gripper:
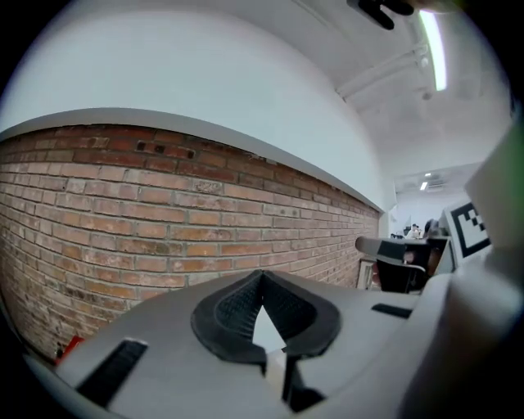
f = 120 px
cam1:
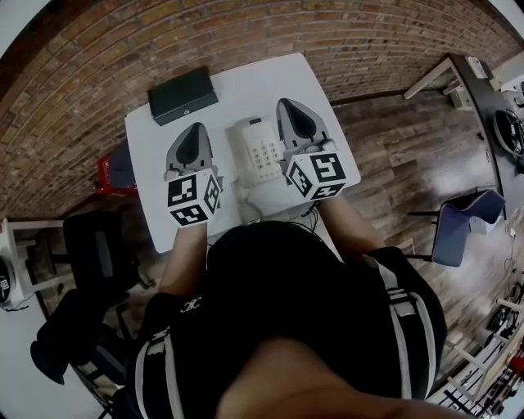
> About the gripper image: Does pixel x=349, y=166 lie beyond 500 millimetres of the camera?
Yep
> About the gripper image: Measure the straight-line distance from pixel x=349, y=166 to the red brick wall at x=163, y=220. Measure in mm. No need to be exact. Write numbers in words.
One thousand two hundred thirteen millimetres
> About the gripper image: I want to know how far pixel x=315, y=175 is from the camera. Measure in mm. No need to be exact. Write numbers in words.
Six hundred eighty-six millimetres
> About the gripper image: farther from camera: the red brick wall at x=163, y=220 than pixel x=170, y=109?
Yep
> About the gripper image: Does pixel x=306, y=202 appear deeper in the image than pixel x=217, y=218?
Yep
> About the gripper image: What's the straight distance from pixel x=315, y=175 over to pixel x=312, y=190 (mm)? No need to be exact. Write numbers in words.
One hundred ten millimetres
